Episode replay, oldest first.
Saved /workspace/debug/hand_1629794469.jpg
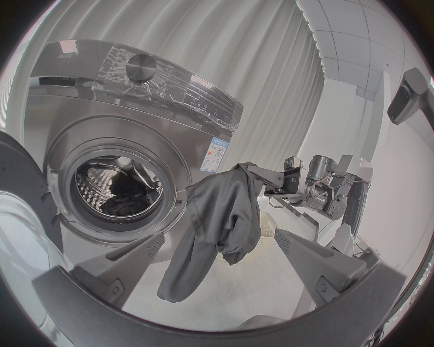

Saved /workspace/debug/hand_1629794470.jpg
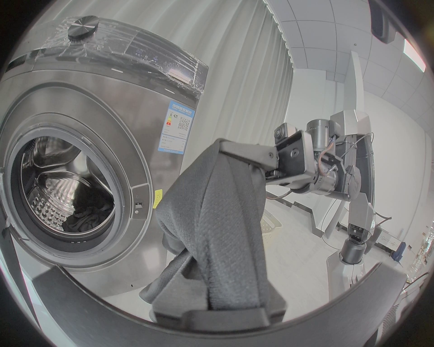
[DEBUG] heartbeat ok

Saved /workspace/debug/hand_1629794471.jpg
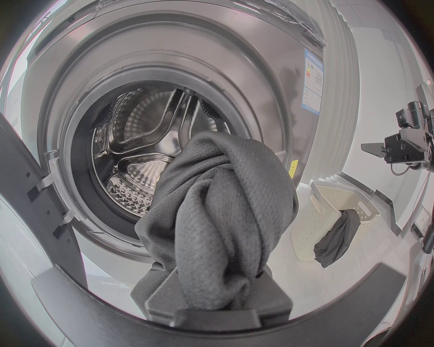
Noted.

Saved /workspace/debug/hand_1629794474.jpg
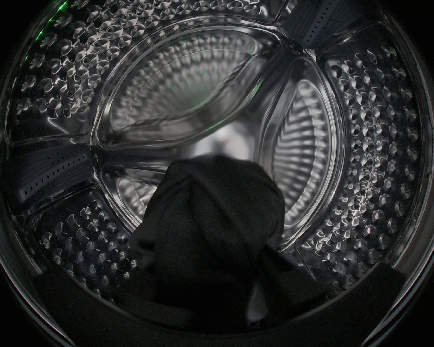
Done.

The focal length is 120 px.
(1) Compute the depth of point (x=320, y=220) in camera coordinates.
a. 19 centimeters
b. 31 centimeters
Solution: a.
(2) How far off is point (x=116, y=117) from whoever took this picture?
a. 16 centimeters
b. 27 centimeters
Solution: a.
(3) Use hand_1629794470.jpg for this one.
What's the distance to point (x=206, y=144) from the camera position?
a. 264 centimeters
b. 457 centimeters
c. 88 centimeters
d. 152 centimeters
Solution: c.
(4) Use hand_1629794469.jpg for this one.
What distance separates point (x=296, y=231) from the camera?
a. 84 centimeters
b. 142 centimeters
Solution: b.
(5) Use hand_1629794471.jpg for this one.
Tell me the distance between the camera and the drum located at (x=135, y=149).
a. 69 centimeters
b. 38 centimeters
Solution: b.
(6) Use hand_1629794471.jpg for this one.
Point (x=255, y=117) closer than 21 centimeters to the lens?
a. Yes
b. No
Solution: a.
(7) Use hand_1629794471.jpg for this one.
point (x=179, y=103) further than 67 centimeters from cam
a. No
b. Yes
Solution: a.
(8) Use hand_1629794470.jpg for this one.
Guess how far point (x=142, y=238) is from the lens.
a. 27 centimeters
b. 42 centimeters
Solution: a.
